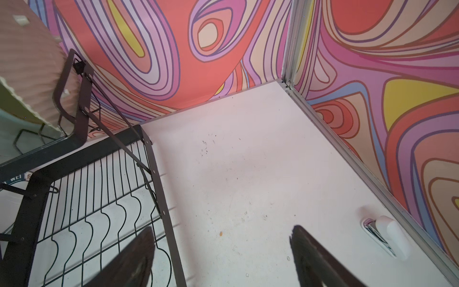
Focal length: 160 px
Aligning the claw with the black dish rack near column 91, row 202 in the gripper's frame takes 29.7 cm left and 19.8 cm down.
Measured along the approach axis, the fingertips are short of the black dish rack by 21.9 cm.
